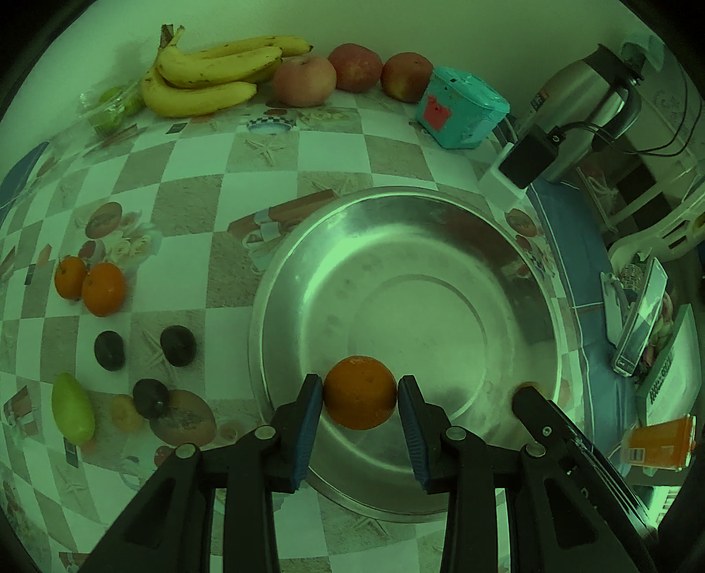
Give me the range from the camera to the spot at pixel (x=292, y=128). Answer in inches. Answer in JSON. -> {"value_in": 9.0}
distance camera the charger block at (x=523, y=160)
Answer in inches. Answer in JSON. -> {"value_in": 8.1}
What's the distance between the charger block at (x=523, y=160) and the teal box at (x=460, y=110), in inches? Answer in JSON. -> {"value_in": 3.3}
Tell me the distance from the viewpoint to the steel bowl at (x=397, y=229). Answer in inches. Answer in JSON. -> {"value_in": 8.1}
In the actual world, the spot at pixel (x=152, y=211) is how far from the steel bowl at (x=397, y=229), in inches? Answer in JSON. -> {"value_in": 8.4}
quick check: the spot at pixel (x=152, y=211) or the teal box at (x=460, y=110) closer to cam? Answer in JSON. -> {"value": "spot at pixel (x=152, y=211)"}
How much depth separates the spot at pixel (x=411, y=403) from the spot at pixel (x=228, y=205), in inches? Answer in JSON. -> {"value_in": 3.8}
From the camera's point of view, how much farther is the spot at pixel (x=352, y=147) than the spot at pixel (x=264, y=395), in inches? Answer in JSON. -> {"value_in": 4.1}
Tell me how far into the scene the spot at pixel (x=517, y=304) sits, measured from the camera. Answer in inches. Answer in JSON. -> {"value_in": 8.3}
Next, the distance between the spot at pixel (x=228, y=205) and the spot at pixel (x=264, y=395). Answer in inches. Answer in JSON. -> {"value_in": 6.1}
